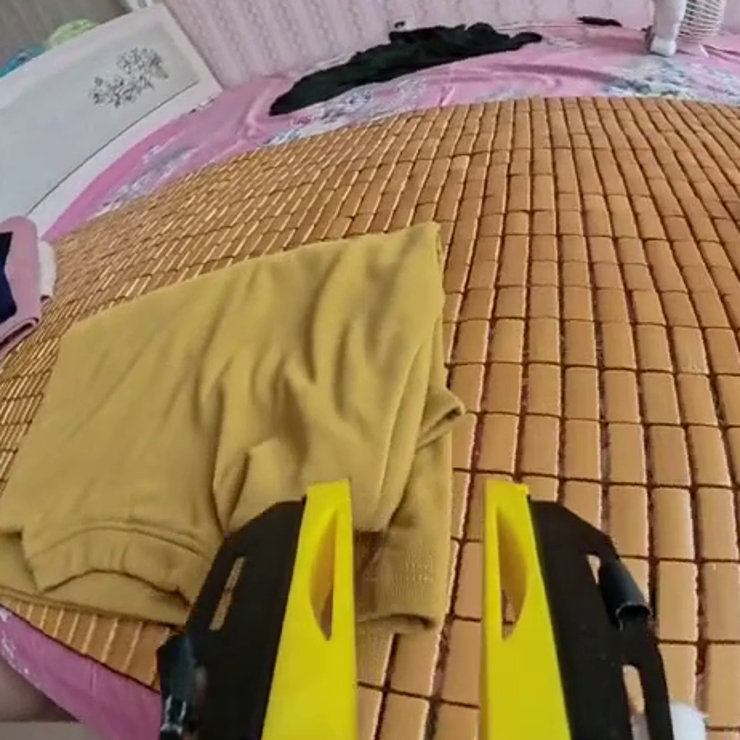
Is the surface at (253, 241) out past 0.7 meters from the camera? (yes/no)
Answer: no
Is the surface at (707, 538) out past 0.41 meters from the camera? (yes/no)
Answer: no
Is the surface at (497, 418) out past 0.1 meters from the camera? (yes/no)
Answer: yes
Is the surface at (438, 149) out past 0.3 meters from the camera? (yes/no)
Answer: yes
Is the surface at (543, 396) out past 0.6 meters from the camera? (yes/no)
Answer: no
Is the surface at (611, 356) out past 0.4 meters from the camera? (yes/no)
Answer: no
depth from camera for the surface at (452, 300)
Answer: About 0.358 meters.
